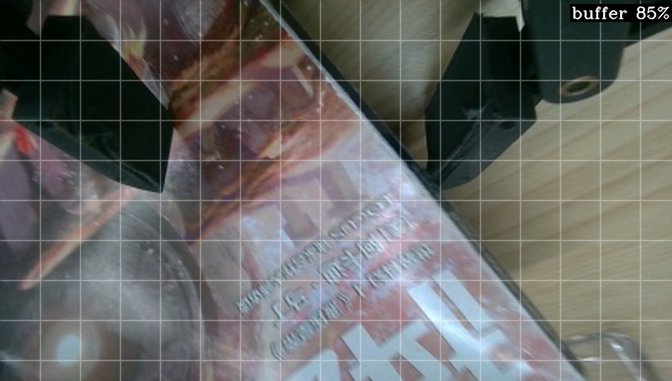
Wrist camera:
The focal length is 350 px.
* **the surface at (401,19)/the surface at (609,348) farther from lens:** the surface at (609,348)
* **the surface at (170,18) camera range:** 3.8 inches
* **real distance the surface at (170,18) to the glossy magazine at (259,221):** 2.5 inches
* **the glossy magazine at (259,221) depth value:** 4.1 inches
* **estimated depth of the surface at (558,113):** 4.1 inches
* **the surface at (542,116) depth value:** 4.2 inches
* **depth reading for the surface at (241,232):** 4.0 inches
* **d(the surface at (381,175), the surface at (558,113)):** 2.3 inches
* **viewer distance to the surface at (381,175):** 3.9 inches
